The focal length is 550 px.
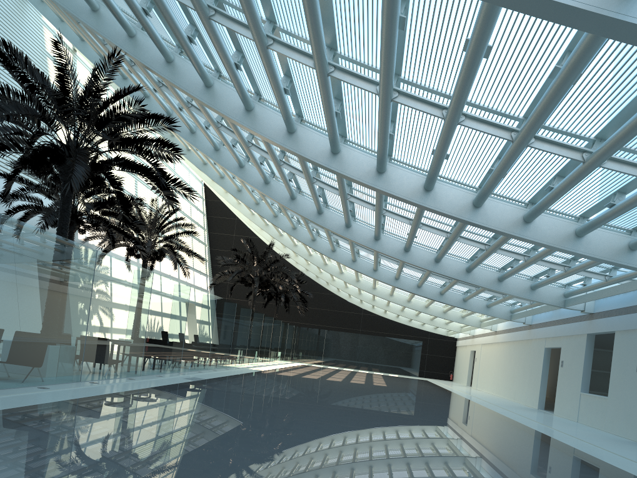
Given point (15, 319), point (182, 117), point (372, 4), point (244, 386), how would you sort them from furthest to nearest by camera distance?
point (182, 117) > point (244, 386) > point (15, 319) > point (372, 4)

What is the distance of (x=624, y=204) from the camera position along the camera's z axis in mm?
8282

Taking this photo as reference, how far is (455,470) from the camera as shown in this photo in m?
6.26

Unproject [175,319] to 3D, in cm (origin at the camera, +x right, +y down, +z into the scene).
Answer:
(-408, 229, 1545)

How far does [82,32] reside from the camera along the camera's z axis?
16108mm

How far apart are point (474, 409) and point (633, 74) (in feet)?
64.3

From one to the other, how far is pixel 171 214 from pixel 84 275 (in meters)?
13.6

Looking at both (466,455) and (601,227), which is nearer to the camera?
(466,455)

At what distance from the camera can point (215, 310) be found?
756 inches

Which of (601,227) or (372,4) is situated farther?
(601,227)

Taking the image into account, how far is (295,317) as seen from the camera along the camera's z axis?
4129 centimetres

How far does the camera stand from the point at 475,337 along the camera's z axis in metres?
32.9

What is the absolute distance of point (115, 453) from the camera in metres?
5.14

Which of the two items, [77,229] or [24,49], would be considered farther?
[24,49]

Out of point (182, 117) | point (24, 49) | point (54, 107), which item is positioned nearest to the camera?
point (54, 107)

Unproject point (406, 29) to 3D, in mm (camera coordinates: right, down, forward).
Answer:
(1016, -2388, 6882)

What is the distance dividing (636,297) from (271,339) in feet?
66.9

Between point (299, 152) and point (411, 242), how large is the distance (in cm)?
543

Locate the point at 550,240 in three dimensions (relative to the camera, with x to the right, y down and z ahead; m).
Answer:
(4.26, 0.05, 10.18)

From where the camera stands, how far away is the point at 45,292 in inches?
367

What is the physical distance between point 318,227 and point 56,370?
11858 millimetres

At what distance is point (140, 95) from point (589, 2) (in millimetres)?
16099

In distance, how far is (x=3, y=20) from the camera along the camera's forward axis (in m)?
20.8
